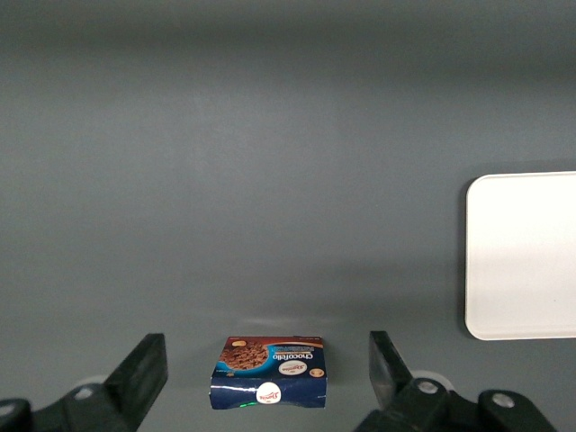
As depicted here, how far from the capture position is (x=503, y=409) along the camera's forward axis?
0.09 m

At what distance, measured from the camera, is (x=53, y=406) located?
0.10 meters

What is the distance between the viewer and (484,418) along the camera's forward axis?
0.307 ft

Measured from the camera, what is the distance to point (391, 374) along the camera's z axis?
11.5 cm

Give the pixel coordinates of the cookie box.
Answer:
(270, 371)

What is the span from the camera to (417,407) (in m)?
0.09

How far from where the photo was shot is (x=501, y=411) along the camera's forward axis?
0.09 metres

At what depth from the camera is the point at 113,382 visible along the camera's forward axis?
114mm
